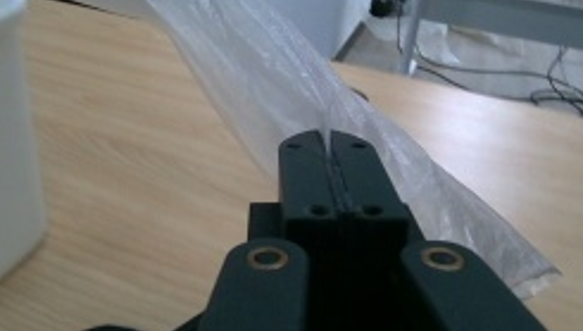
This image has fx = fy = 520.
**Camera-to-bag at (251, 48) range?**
approximately 5.8 inches

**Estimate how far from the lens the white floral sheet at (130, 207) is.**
I don't see any white floral sheet in this image.

